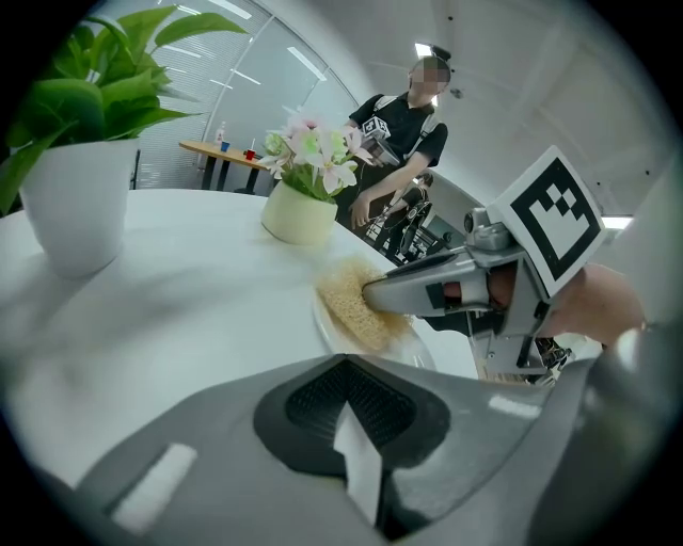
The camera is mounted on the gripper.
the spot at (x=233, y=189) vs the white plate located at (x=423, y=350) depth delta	1373 mm.
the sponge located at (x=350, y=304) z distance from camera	149 mm.
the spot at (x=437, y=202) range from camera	3116 mm.
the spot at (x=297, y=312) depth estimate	144 mm.
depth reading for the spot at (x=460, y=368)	205 mm.
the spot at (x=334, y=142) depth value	161 mm.
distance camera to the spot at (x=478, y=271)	89 mm.
